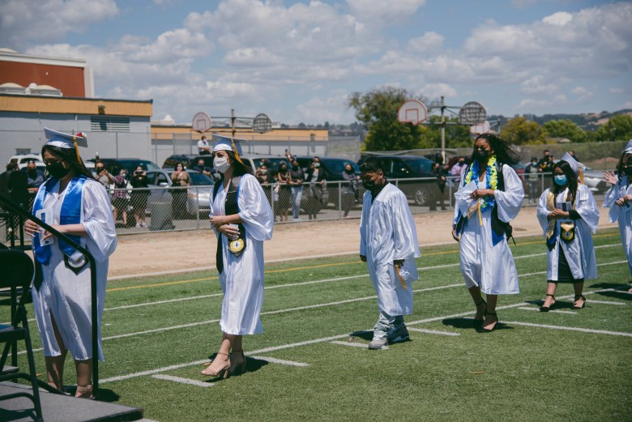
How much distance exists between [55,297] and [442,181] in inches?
847

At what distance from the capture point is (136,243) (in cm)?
1973

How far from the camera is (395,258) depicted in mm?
8227

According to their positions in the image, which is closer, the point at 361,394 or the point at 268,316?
the point at 361,394

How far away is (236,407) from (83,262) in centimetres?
160

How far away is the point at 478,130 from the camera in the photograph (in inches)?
1430

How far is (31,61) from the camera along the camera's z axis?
178 feet

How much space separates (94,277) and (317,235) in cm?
1606

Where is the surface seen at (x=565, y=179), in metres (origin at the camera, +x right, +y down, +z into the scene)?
(3.23, -0.41, 10.58)

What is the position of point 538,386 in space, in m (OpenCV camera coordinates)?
(1.81, 1.43, 6.62)

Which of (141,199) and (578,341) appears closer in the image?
(578,341)

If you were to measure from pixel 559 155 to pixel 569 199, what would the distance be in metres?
38.8

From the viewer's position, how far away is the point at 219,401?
21.1ft

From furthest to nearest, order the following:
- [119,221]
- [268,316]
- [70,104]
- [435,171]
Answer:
[70,104], [435,171], [119,221], [268,316]

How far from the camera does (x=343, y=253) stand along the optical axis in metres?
18.2

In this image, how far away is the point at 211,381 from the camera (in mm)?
7098

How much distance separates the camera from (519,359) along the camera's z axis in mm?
7598

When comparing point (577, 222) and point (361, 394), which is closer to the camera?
point (361, 394)

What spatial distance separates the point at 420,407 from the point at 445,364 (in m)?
1.41

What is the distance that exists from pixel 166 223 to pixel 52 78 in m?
38.5

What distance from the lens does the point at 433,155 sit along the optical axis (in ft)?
150

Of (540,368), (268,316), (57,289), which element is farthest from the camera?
(268,316)

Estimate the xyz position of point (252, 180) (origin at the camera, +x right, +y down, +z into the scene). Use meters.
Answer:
(-0.58, -0.28, 7.41)
